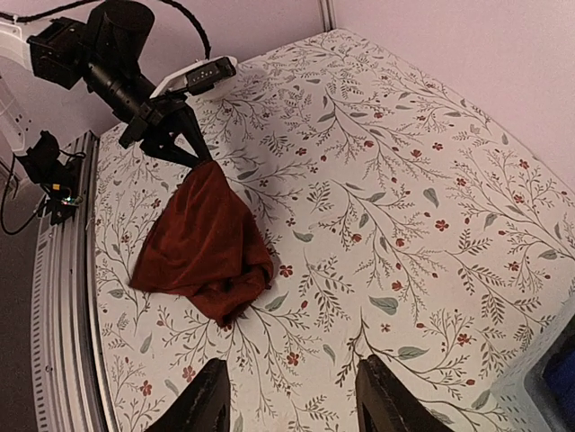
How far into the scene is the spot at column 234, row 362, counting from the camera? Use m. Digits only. 0.305
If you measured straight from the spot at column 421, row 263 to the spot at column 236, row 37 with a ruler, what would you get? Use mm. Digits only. 702
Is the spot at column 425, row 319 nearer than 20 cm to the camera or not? no
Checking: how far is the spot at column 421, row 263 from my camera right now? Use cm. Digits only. 32.7
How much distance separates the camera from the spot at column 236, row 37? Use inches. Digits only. 27.7
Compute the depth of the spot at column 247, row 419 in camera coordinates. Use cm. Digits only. 26.6
